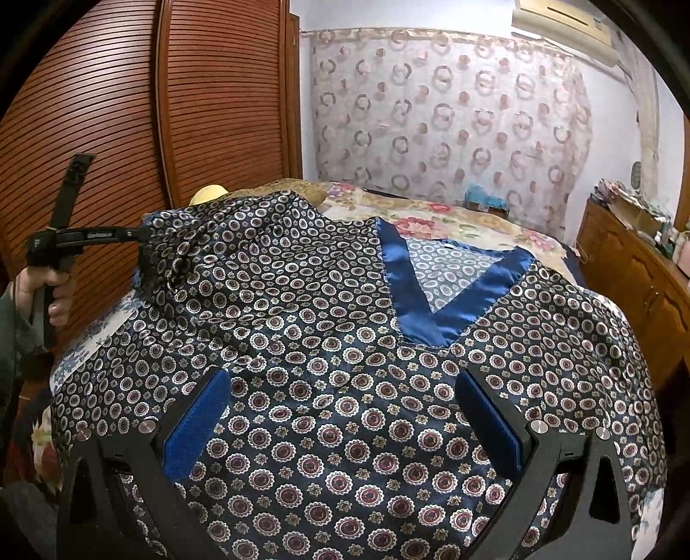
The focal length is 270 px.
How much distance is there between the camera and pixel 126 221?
2.039 ft

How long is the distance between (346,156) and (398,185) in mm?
493

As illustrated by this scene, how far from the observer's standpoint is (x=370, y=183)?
2.08 metres

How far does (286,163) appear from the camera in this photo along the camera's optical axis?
4.214ft

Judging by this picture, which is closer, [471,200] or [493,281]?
[493,281]

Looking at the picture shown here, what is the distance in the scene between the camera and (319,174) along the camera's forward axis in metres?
2.20

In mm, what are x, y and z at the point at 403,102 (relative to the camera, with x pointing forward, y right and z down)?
(1583, 401, -1427)

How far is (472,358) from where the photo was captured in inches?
7.08

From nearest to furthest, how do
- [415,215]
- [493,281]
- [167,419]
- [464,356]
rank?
1. [167,419]
2. [464,356]
3. [493,281]
4. [415,215]

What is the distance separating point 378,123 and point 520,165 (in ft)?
3.65

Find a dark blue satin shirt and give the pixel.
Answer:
[324,301]

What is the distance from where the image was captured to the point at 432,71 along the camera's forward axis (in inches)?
53.00

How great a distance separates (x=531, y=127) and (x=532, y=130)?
21mm

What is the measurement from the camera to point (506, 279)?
0.825 ft

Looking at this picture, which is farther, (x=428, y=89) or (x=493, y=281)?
(x=428, y=89)

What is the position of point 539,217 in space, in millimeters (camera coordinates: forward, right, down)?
(1597, 1437, -585)

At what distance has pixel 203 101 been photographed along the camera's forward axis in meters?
0.70

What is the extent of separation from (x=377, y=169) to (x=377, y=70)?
848 mm
